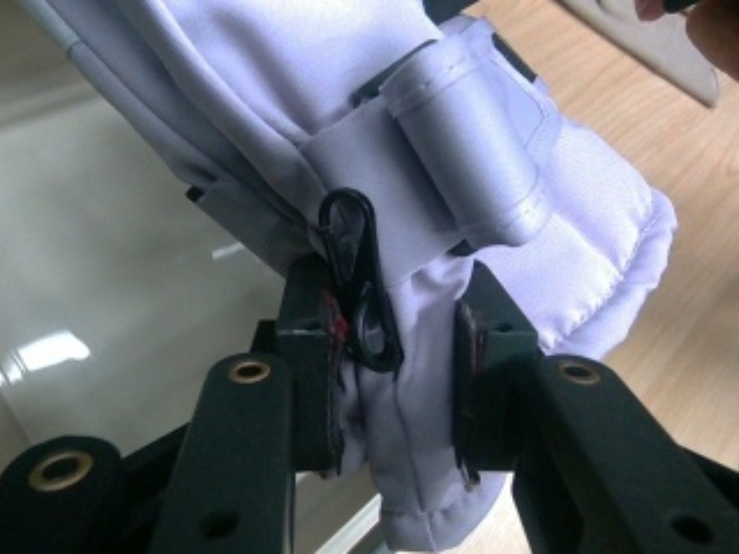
**Question:** What does the small black clip measure lengthwise?
a. 6.1 centimeters b. 3.2 centimeters
**Answer:** b. 3.2 centimeters

**Question:** How far into the scene is the small black clip, counting from the camera?
a. 2.0 centimeters b. 4.2 centimeters c. 8.5 centimeters d. 17.4 centimeters
**Answer:** c. 8.5 centimeters

